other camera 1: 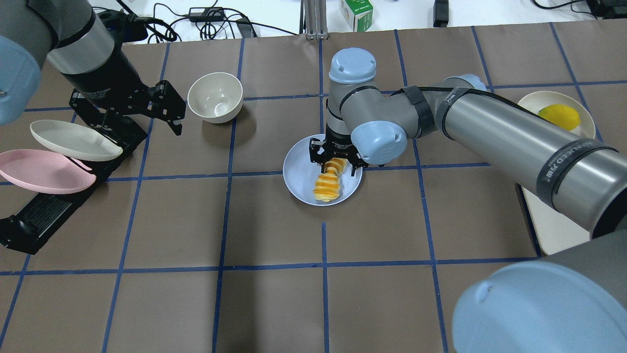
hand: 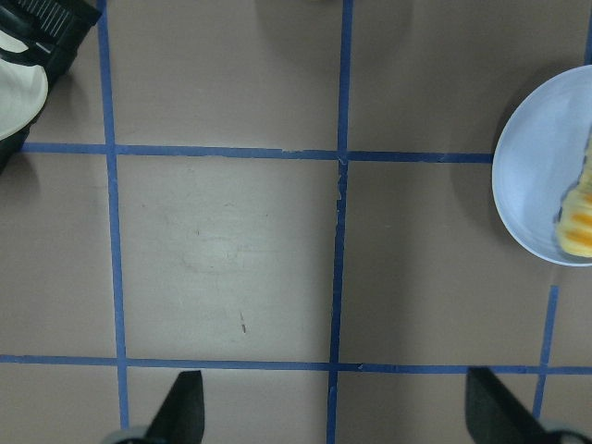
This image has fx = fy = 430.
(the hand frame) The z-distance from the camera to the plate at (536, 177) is 448 millimeters.
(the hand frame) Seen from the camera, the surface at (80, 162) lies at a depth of 445 millimeters.
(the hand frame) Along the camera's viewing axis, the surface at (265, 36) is 421 millimeters out.
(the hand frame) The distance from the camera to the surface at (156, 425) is 113 millimeters.
